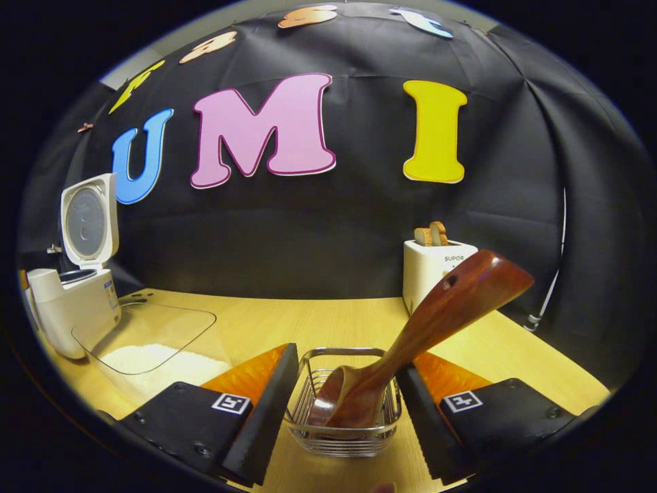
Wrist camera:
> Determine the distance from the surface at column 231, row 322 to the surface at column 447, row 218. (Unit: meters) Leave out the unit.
0.594
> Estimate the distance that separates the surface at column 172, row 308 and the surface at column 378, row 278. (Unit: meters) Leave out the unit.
0.601
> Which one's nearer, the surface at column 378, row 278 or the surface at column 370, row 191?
surface at column 370, row 191
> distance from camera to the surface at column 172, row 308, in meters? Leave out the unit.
0.492
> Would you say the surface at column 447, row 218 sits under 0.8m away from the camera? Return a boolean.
True
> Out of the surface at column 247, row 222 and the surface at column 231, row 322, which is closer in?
surface at column 231, row 322
